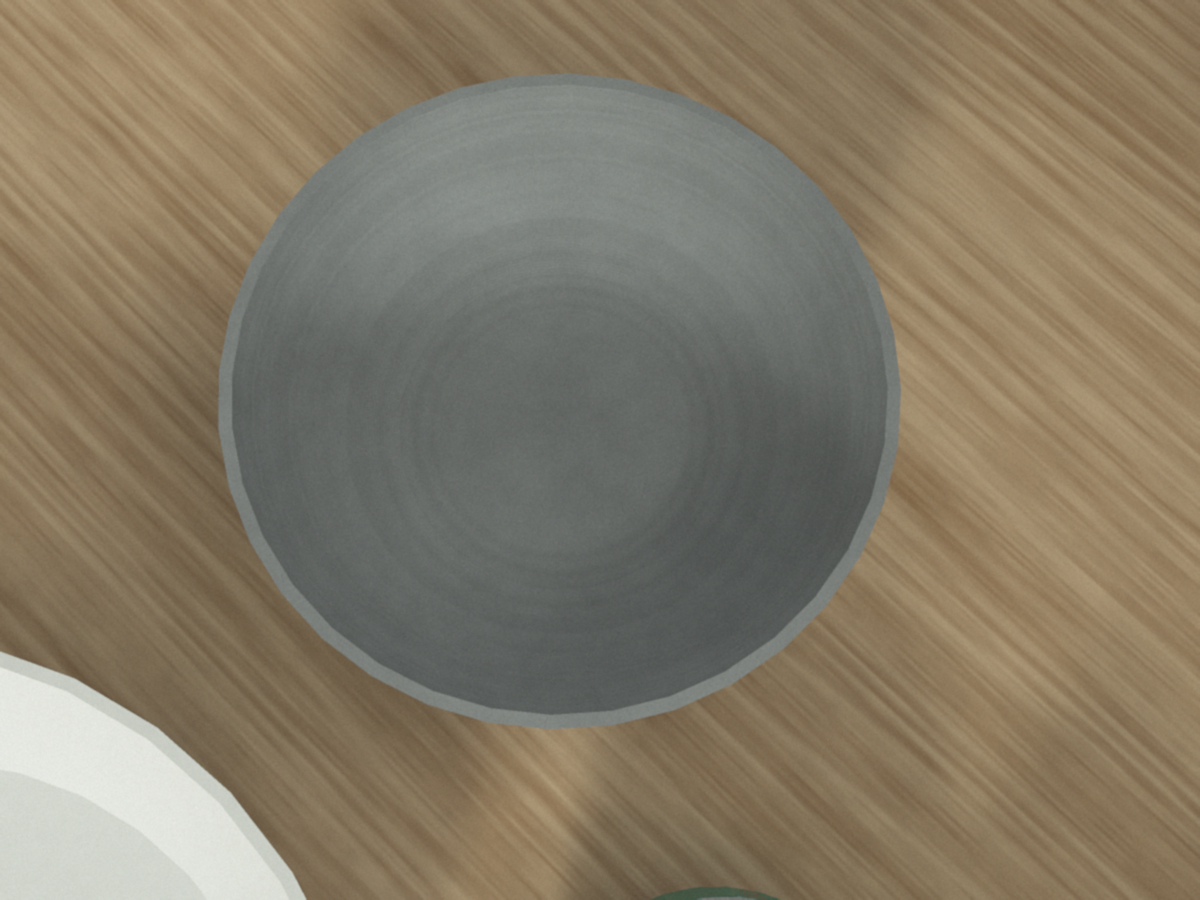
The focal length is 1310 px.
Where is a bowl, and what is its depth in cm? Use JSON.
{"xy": [559, 401], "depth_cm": 33.7}
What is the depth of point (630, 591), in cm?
32.1
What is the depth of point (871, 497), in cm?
28.9
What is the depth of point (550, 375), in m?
0.338
